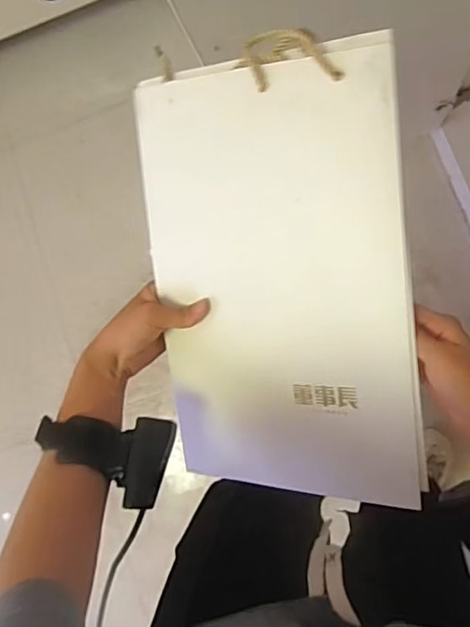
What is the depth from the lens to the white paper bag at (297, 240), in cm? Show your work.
Opposite edges: (272, 38), (309, 494)
Actual size across the line of sight: about 37.9 cm
Size in the image = sqrt((309 - 272)^2 + (494 - 38)^2) = 457 px
Focal length: about 520 px
Distance from the camera = focal length * actual size / size in the image = 520 * 37.9 / 457 = 43.1 cm
